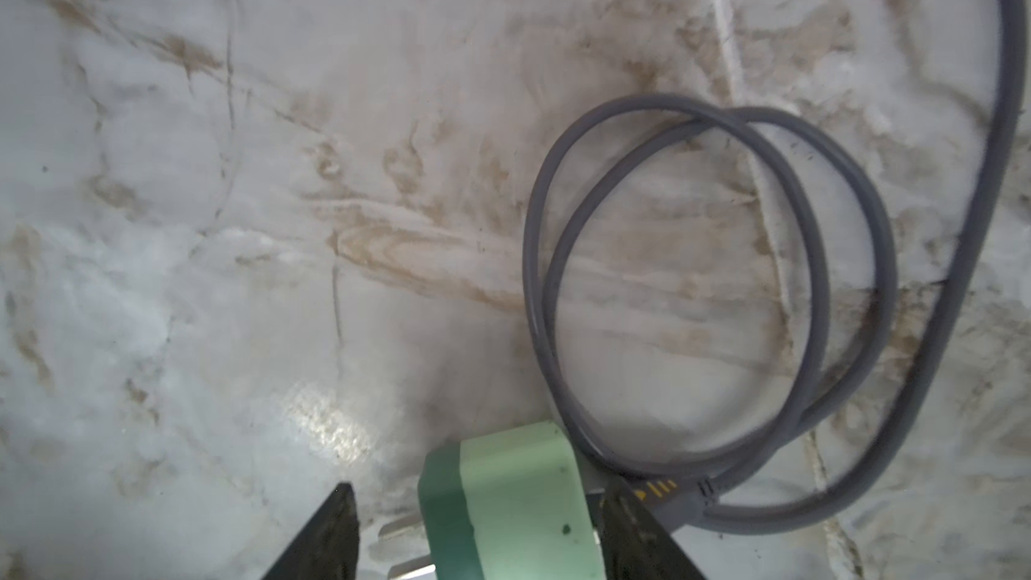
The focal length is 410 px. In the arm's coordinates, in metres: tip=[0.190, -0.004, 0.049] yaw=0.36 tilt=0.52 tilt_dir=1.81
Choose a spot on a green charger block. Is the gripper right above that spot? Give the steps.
Green charger block: pixel (503, 503)
Spot straight below the gripper: (475, 484)
Offset right in the picture ≈ 0.008 m
Offset up in the picture ≈ -0.005 m
Picture right, in the arm's axes = (cos(yaw), sin(yaw)) = (cos(0.36), sin(0.36)) = (0.936, 0.352)
Picture up, in the arm's axes = (-sin(yaw), cos(yaw)) = (-0.352, 0.936)
Move = offset right × picture right + offset up × picture up = 0.008 × (0.936, 0.352) + (-0.005) × (-0.352, 0.936) = (0.009, -0.002) m
Target = tip + move = (0.190, -0.004) + (0.009, -0.002) = (0.199, -0.006) m
Length of the move = √(0.009² + (-0.002)²) = 0.009 m
Lined up (within 0.02 m)? 0.009 < 0.02, so yes
